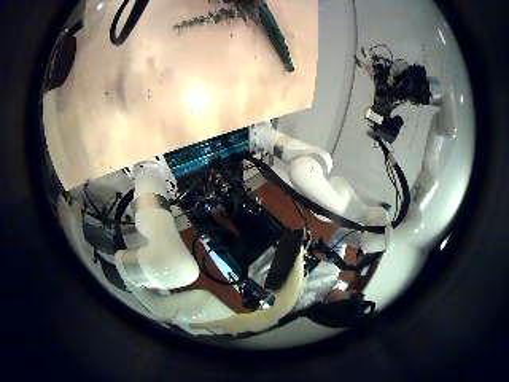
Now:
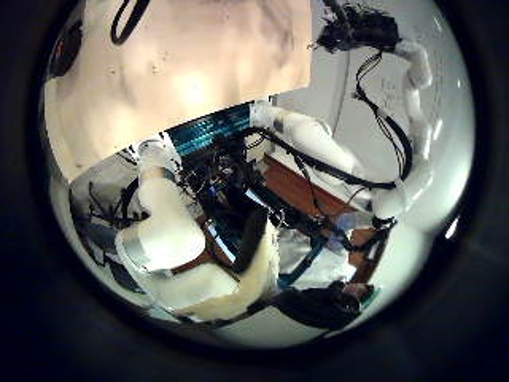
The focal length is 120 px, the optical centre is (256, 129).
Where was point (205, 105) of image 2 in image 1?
[204, 129]
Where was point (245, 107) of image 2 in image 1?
[245, 130]
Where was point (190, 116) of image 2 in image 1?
[187, 142]
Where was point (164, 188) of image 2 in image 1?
[161, 218]
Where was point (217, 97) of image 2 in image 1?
[215, 122]
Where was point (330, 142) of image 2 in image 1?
[327, 181]
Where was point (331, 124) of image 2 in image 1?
[331, 144]
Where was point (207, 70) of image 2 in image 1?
[206, 95]
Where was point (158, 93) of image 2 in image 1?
[154, 118]
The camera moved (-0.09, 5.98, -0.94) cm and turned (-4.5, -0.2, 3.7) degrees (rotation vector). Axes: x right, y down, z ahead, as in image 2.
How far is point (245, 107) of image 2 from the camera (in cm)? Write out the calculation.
Match in image 1: (245, 130)
Lens distortion: small
Corrected for the turn = (245, 130) rotated by (4.5, 0.2, -3.7) degrees = (245, 121)
Disparity in y = 121 - 107 = 14 px
Pixels from centre = 121 - 129 = -8 px
Depth = (focal length * move down - pixels from centre * move ahead) / disparity = (120 * 5.98 - (-8) * (-0.94)) / 14 = (717.6 - 7.52) / 14 = 710.08 / 14 = 50.7 cm
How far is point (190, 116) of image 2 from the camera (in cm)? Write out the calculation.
Match in image 1: (187, 142)
Lens distortion: too large to triangulate
Depth: about 31.3 cm
